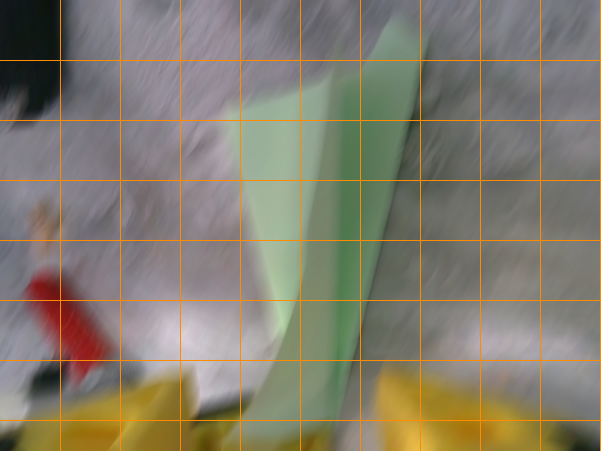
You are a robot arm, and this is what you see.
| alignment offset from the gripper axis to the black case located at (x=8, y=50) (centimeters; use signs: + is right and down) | -16.3, -7.6 |
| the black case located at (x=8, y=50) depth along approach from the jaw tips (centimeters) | 19.0 |
